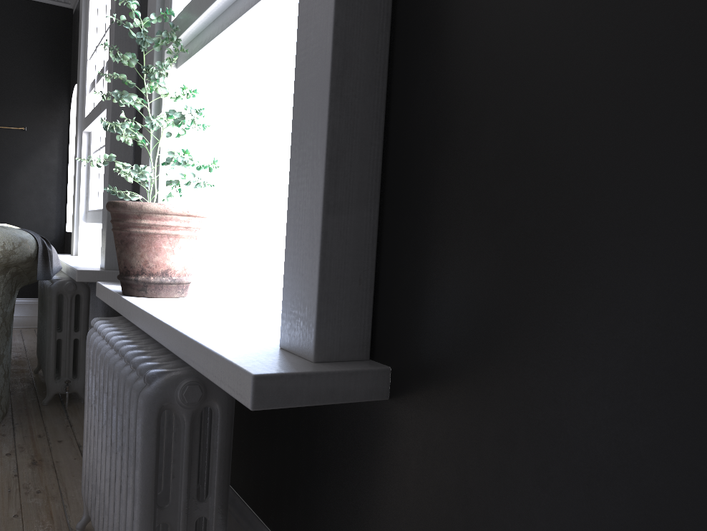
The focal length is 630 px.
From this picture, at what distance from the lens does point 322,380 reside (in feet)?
3.96

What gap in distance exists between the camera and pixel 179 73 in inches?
106

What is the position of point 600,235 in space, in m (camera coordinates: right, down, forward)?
(0.33, -0.04, 0.85)

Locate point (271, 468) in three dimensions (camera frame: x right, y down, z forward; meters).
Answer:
(-0.23, 0.58, 1.80)

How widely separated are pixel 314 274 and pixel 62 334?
334cm

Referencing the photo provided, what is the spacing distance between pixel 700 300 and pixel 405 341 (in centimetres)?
61

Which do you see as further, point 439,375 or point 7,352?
point 7,352

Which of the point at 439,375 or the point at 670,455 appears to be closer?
the point at 670,455

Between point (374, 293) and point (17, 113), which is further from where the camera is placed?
point (17, 113)

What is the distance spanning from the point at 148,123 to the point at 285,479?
4.29ft

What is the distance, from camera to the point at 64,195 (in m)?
7.11

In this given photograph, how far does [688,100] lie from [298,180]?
0.81 m

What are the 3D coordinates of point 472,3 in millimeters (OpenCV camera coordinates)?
(206, -451, 1105)

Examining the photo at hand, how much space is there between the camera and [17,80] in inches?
269

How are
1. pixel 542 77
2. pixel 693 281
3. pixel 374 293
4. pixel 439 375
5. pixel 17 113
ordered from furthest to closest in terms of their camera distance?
pixel 17 113, pixel 374 293, pixel 439 375, pixel 542 77, pixel 693 281

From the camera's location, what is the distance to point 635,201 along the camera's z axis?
809 millimetres

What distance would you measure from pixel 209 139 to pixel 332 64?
1711mm

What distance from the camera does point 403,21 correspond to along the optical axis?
1.29 metres

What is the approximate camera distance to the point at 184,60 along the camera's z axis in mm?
2574

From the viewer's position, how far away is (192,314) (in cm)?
193

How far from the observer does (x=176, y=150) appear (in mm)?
2698

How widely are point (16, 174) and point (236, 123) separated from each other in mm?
5035

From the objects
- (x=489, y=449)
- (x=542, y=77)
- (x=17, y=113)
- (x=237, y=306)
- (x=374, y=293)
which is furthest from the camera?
(x=17, y=113)
